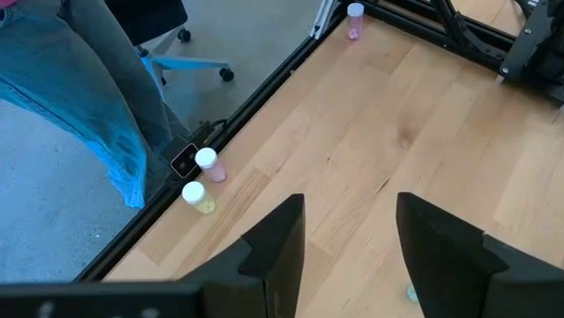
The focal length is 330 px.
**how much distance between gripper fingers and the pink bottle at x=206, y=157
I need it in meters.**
0.358

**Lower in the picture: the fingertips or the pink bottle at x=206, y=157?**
the fingertips

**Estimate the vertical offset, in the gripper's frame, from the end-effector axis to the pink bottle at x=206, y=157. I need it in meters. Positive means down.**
0.103

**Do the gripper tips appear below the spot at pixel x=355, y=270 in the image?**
no

